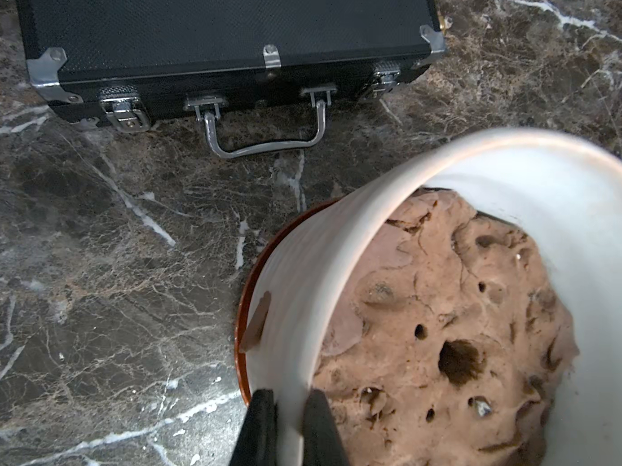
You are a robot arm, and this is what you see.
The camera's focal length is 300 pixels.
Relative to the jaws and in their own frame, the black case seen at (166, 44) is 0.080 metres left, 0.101 metres up and 0.168 metres forward.
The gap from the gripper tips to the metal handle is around 0.212 metres.
